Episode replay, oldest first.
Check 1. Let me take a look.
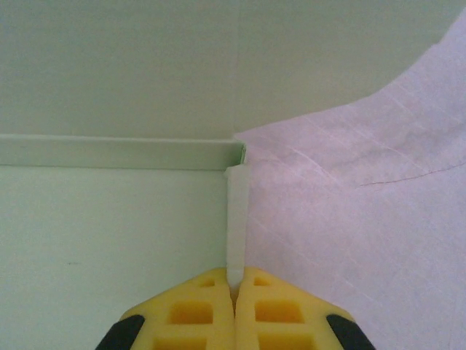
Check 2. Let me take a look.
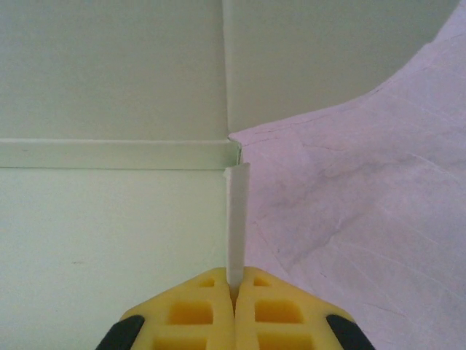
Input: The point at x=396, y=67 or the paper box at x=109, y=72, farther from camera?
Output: Of the point at x=396, y=67 and the paper box at x=109, y=72, the more distant from the viewpoint is the point at x=396, y=67.
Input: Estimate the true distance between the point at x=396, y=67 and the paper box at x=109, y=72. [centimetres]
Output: The vector from the point at x=396, y=67 to the paper box at x=109, y=72 has a length of 15.2 centimetres.
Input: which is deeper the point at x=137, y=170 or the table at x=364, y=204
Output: Measured from the camera, the farther of the point at x=137, y=170 and the table at x=364, y=204 is the table at x=364, y=204.
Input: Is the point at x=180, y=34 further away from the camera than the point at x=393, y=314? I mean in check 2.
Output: no
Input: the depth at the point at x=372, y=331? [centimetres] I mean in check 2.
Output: The point at x=372, y=331 lies at roughly 16.7 centimetres from the camera.
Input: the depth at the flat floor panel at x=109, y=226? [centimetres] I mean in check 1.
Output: The estimated depth of the flat floor panel at x=109, y=226 from the camera is 11.7 centimetres.
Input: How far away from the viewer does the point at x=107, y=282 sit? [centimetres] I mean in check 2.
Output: From the lens, the point at x=107, y=282 is about 11.4 centimetres away.
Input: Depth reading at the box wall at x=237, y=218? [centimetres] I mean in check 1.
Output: Measured from the camera, the box wall at x=237, y=218 is 9.7 centimetres away.
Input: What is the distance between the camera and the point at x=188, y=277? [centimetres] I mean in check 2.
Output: The point at x=188, y=277 lies at roughly 11.5 centimetres from the camera.
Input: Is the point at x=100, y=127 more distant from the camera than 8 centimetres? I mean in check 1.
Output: yes
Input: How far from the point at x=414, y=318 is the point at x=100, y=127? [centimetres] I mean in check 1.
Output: The straight-line distance between the point at x=100, y=127 and the point at x=414, y=318 is 15.4 centimetres.
